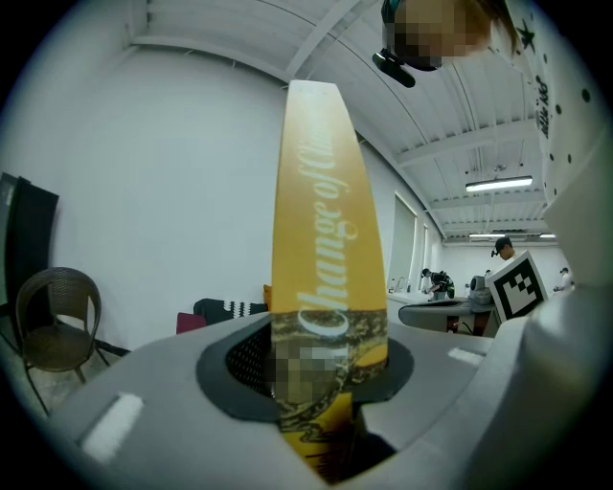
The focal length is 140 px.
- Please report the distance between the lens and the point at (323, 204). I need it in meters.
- Looks like 0.071 meters.
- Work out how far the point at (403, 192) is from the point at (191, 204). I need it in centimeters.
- 298.3 centimeters
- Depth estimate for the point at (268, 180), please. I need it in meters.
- Its depth is about 1.025 meters.
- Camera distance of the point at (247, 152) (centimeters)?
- I'd estimate 93.2 centimeters.
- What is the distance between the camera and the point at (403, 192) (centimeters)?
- Close to 225.2 centimeters.
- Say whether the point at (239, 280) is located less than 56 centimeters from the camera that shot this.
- Nope
